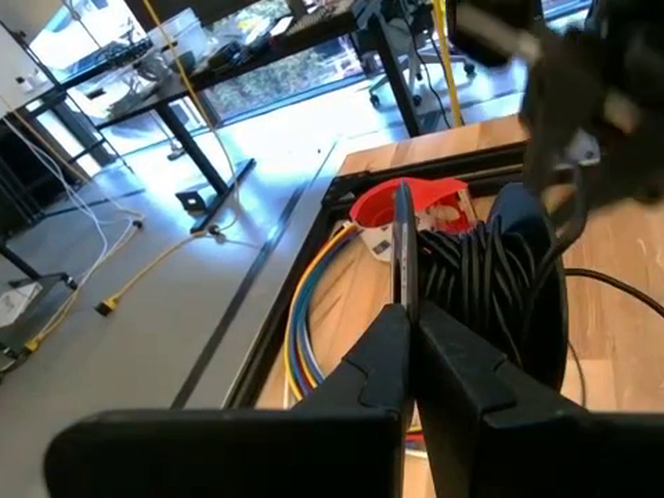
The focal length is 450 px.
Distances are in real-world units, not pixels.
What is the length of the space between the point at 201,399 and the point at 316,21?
1462mm

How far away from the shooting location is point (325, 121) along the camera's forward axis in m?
3.23

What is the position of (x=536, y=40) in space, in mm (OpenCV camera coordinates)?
(85, -87, 181)

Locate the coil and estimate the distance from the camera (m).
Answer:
[475, 296], 0.120 m

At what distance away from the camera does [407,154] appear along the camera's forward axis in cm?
65.9

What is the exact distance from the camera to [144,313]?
232.1 cm

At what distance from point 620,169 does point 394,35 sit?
2309 mm

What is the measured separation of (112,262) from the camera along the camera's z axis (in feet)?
9.74

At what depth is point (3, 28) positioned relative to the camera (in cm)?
344.8

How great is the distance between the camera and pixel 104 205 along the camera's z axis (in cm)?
390.0

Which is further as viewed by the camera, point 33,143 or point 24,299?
point 33,143

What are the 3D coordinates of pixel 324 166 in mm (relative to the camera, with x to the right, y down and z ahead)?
(-40, -491, 2692)

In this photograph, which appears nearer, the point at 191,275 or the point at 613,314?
the point at 613,314

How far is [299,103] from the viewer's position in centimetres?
365.5

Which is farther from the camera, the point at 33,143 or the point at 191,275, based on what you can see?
the point at 33,143

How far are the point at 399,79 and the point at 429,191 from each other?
171.6cm

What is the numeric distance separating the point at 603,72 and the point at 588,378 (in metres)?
0.23

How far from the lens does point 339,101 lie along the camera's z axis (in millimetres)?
3380
